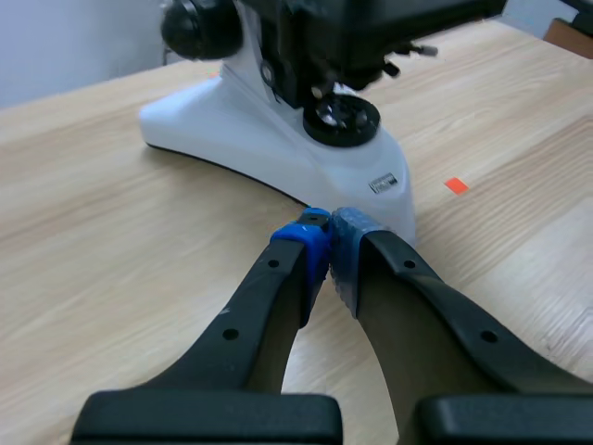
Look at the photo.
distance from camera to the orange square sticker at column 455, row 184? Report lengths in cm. 38.1 centimetres
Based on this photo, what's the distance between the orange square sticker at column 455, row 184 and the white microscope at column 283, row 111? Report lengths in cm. 19.6 centimetres
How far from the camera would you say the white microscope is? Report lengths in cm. 32.0 centimetres
